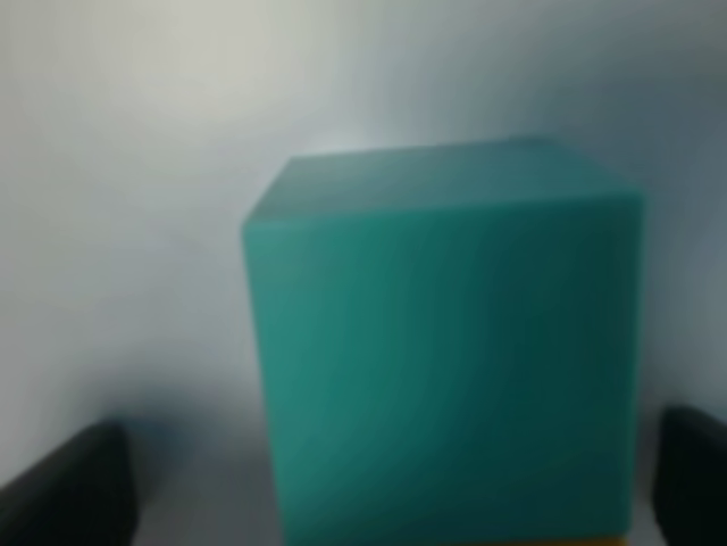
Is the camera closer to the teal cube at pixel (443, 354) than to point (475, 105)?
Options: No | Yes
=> Yes
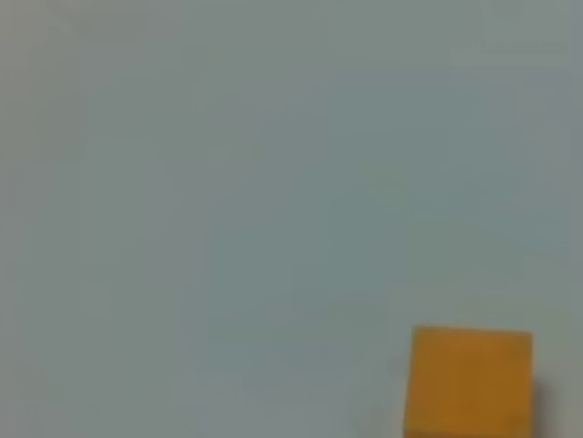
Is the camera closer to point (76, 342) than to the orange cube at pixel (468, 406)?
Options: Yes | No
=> No
